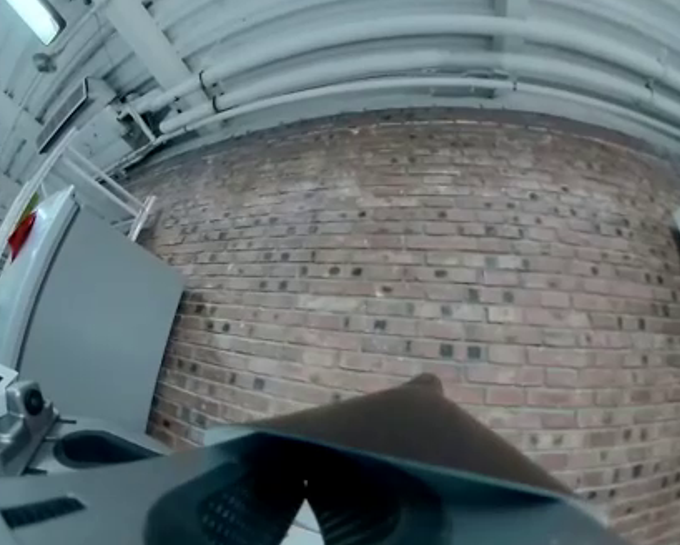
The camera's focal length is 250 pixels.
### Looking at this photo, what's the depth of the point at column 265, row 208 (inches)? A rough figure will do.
42 in

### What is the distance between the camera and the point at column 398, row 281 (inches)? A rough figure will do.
32 in

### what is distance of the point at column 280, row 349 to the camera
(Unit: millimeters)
774 mm

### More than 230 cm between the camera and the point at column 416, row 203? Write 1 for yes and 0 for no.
0

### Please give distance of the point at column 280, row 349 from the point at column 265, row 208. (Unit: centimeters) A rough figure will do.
64 cm

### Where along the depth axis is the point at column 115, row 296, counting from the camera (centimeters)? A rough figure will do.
60 cm

